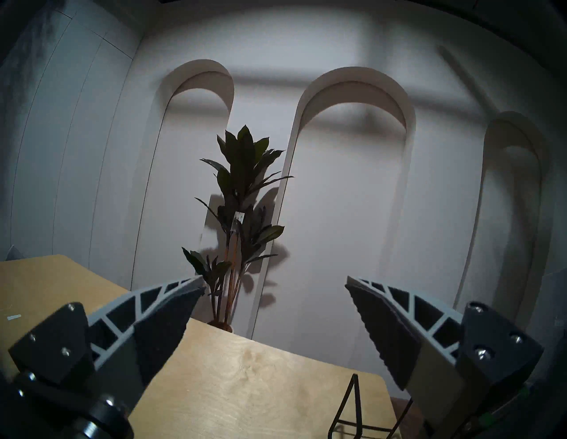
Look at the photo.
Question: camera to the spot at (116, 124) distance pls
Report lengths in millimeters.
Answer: 1756 mm

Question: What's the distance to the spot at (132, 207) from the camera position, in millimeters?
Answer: 1785 mm

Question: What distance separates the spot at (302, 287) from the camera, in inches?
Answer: 63.3 in

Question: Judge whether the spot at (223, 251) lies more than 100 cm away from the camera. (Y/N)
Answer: Y

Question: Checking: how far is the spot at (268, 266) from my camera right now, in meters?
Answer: 1.672 m

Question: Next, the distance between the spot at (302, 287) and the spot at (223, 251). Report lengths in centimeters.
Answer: 65.2 cm

